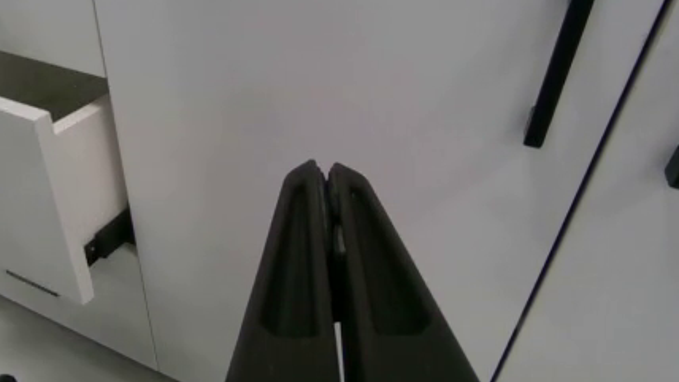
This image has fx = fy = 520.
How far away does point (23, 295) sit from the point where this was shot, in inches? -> 30.0
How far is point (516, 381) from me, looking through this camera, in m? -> 0.487
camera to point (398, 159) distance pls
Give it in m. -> 0.396
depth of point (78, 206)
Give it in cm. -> 48.9
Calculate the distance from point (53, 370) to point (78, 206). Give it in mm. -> 422
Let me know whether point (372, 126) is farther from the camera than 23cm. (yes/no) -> Yes.
